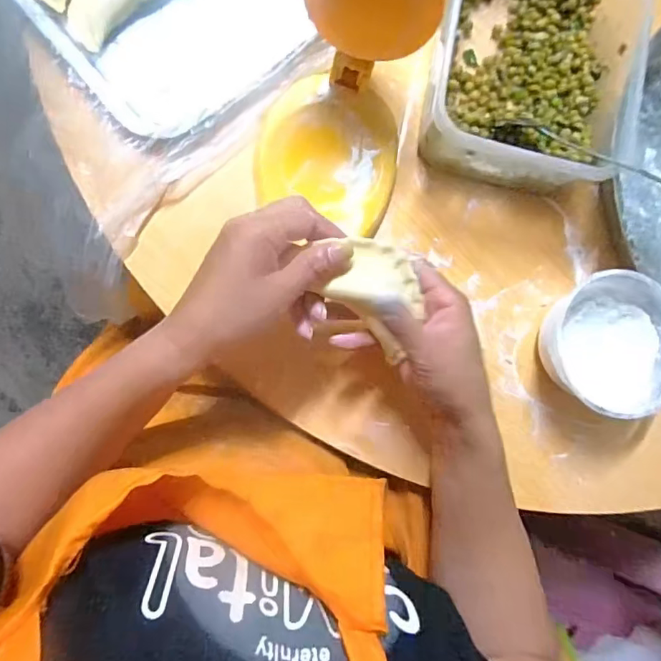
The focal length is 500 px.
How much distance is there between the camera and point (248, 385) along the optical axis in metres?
0.412

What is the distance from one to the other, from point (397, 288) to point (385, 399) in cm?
11.5

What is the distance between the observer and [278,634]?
9.31 inches

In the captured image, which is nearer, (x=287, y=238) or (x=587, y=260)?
(x=287, y=238)

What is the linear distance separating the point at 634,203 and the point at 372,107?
0.864 ft

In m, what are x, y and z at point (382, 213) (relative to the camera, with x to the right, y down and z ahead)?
(0.045, -0.103, 0.431)

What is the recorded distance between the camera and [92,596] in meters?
0.220

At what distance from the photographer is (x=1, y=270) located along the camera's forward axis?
3.483ft

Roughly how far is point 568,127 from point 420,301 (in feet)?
0.742

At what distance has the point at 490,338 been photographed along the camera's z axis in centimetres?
44.6

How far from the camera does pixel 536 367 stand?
0.445 meters

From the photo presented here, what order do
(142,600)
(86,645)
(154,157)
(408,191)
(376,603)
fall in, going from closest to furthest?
(86,645)
(142,600)
(376,603)
(154,157)
(408,191)

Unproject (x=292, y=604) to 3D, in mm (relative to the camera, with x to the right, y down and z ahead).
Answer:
(-19, 135, 253)

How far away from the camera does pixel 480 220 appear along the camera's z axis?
454mm

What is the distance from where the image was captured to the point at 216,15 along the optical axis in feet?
1.495

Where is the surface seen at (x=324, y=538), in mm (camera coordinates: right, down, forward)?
(-3, 114, 280)

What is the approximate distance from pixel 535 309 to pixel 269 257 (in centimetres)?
26.8

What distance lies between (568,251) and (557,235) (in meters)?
0.017

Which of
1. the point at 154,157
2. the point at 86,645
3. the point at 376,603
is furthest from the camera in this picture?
the point at 154,157

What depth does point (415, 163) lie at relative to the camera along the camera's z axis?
0.443 m

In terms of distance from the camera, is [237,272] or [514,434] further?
[514,434]

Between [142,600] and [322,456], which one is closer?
[142,600]

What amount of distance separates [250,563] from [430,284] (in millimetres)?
209
